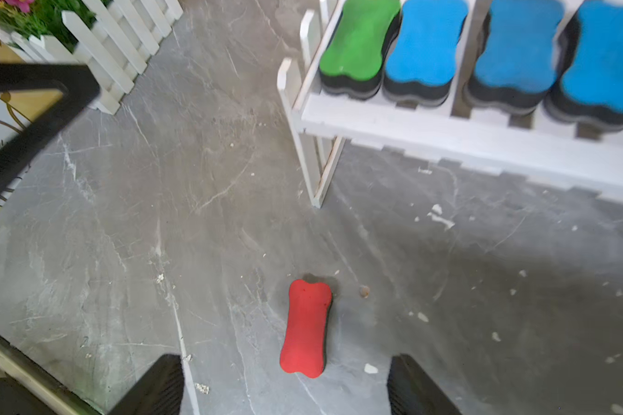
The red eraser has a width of 3cm.
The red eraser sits 25cm from the camera.
